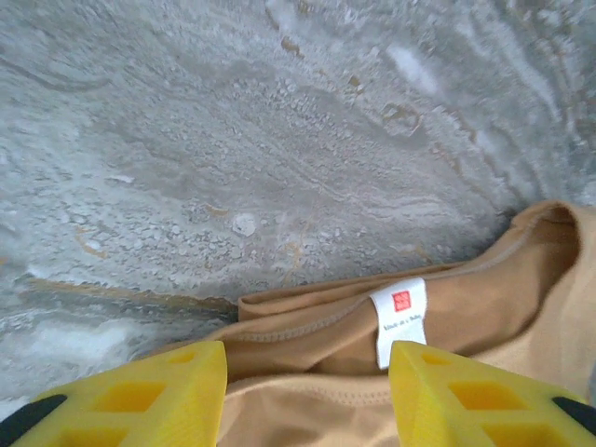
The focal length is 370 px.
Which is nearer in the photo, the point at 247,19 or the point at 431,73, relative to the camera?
the point at 247,19

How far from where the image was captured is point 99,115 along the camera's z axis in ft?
0.472

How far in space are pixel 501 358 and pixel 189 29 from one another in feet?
0.654

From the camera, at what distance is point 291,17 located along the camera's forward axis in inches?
6.44

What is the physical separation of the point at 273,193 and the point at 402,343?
98 millimetres

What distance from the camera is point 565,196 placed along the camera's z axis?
21.8cm

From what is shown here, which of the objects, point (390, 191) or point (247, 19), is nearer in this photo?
point (247, 19)

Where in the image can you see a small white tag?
(400, 319)

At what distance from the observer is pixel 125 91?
146 mm

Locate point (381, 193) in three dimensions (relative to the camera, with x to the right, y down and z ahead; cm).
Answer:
(3.9, -1.5, 18.2)

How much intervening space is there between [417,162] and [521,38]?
97mm

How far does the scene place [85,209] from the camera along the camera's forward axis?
0.145m

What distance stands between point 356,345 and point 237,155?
96mm

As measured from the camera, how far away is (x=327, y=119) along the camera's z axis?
0.562 feet

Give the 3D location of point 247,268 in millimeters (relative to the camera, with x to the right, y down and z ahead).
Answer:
(-25, 20, 165)

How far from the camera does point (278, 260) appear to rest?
16.9 cm

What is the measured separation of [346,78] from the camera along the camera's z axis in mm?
173
